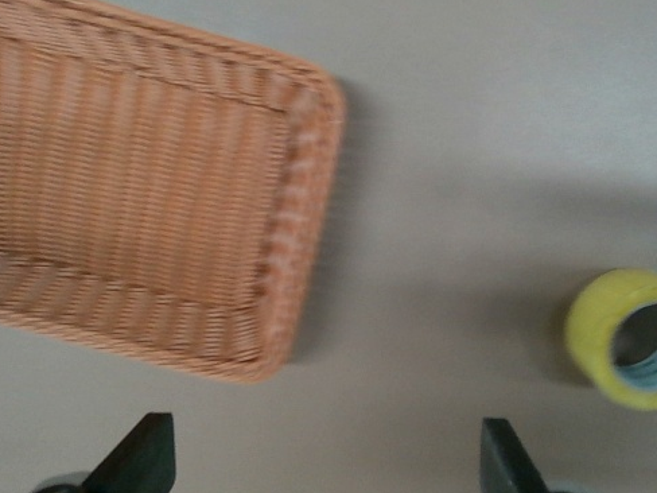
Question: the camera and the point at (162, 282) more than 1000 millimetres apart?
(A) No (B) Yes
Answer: A

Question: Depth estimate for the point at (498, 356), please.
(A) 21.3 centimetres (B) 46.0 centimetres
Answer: B

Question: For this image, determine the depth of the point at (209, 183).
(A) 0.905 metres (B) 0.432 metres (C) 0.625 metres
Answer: B

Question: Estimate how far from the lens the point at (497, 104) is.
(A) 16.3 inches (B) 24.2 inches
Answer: A

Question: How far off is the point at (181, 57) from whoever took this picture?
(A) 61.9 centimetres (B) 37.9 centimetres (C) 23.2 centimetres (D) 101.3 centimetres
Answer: B

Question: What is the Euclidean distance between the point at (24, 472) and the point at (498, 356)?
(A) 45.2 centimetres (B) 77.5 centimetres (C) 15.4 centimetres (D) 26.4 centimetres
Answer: A

